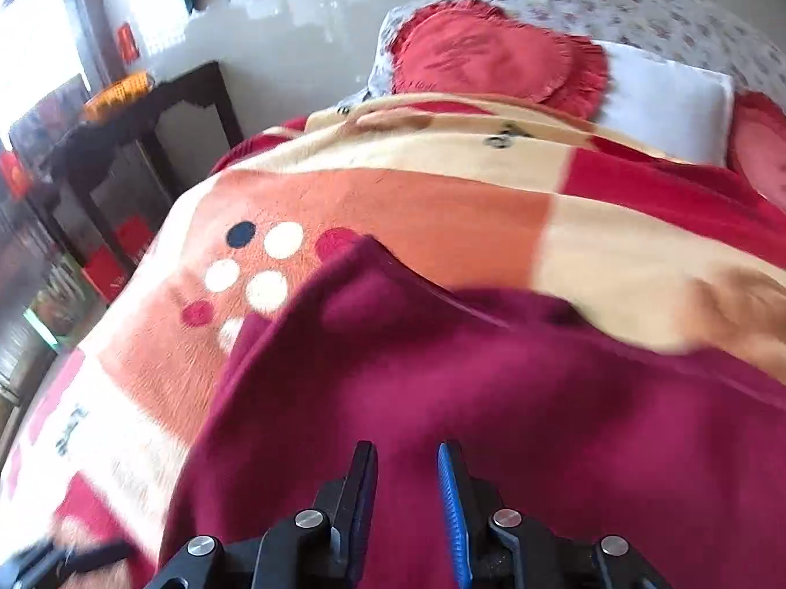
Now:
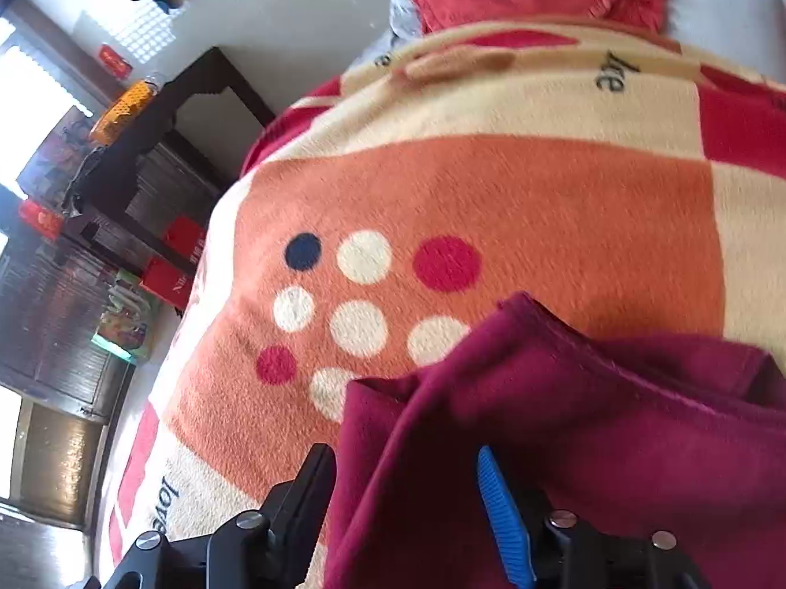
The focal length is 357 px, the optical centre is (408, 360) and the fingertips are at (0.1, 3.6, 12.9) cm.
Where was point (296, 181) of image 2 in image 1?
[250, 185]
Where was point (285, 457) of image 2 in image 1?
[185, 382]
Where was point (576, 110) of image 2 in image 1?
[462, 156]
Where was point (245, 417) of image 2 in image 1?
[162, 350]
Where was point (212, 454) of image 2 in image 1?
[126, 380]
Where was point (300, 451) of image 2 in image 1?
[199, 378]
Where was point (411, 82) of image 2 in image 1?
[356, 128]
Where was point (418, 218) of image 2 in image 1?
[327, 216]
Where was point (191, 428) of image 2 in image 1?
[114, 358]
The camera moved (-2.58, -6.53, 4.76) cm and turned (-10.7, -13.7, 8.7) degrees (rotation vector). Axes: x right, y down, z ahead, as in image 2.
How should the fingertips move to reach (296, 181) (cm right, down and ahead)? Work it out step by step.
In image 1: (250, 185)
Lens distortion: too large to triangulate
Depth ≈ 24.0 cm
Right of the camera ≈ -8.6 cm
Down from the camera ≈ -13.8 cm
From the fingertips = (right, down, depth) − fingertips = (-8.6, -13.8, 24.0) − (0.1, 3.6, 12.9) = (-8.7, -17.4, 11.1) cm
Between the fingers? no
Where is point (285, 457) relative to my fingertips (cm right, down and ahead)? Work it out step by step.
In image 1: (185, 382)
Lens distortion: large, but it has little effect on this depth
With the camera's turn undone = (185, 382) rotated by (10.7, 13.7, -8.7) degrees = (290, 340)
Shift in y = 340 − 457 = -117 px
Pixels from centre = 340 − 360 = -20 px
Depth = (focal length × move down − pixels from centre × move ahead) ÷ shift = (357 × (-6.53) − (-20) × 4.76) ÷ (-117) = (-2331.21 − (-95.2)) ÷ (-117) = -2236.01 ÷ (-117) = 19.1 cm
Right of the camera ≈ -7.1 cm
Down from the camera ≈ 5.6 cm
From the fingertips = (right, down, depth) − fingertips = (-7.1, 5.6, 19.1) − (0.1, 3.6, 12.9) = (-7.2, 2.0, 6.2) cm
Between the fingers? no
